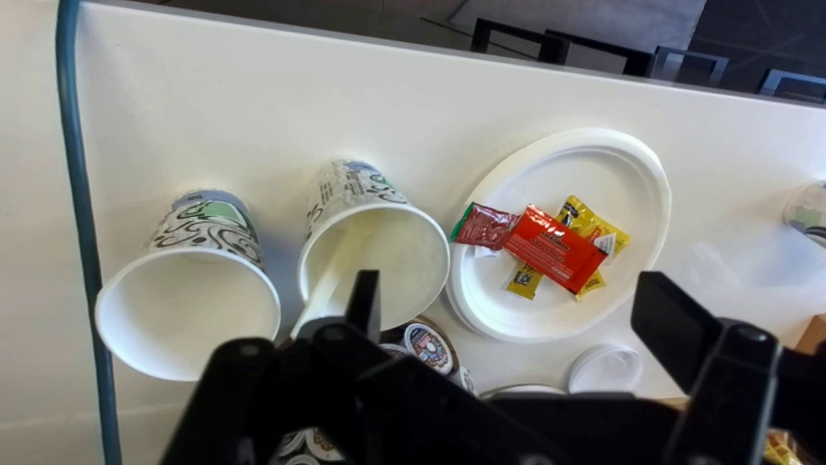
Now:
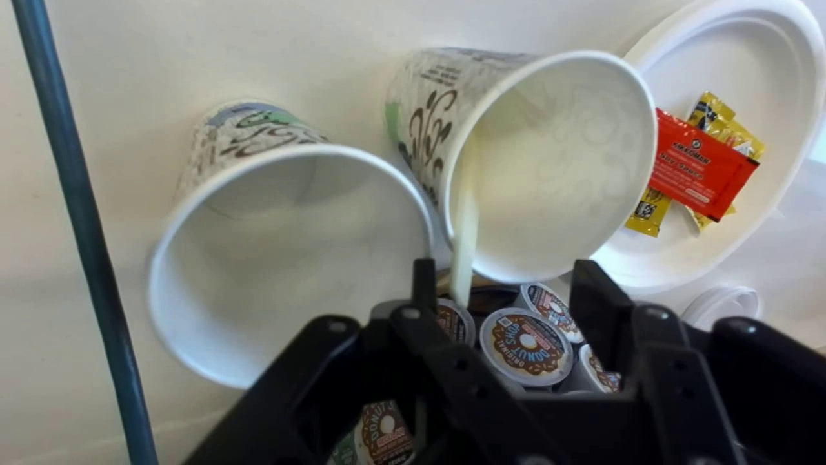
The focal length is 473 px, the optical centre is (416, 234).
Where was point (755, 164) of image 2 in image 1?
[604, 254]
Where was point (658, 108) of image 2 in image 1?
[530, 206]
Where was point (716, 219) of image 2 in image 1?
[575, 292]
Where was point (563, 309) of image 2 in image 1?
[437, 348]
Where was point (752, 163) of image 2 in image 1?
[602, 253]
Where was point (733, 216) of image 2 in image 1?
[602, 289]
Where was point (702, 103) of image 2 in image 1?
[568, 204]
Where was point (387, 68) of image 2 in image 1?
[312, 169]
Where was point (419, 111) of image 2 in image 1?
[309, 213]
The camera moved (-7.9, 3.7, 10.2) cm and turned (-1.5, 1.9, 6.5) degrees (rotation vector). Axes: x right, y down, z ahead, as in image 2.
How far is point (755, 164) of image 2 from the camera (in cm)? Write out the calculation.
Same point in image 1: (604, 254)
Lens distortion: small
Corrected for the turn = (604, 254) rotated by (1.5, -1.9, -6.5) degrees = (586, 221)
Disparity in x = 586 - 755 = -169 px
Pixels from centre = 586 - 416 = 170 px
Depth = (focal length · move right - pixels from centre · move ahead) / disparity = (473 · (-7.9) - 170 · 10.2) / (-169) = (-3736.7 - 1734) / (-169) = -5470.7 / (-169) = 32.4 cm
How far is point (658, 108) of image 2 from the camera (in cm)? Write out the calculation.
Same point in image 1: (530, 206)
Lens distortion: small
Corrected for the turn = (530, 206) rotated by (1.5, -1.9, -6.5) degrees = (509, 182)
Disparity in x = 509 - 658 = -149 px
Pixels from centre = 509 - 416 = 93 px
Depth = (focal length · move right - pixels from centre · move ahead) / disparity = (473 · (-7.9) - 93 · 10.2) / (-149) = (-3736.7 - 948.6) / (-149) = -4685.3 / (-149) = 31.4 cm
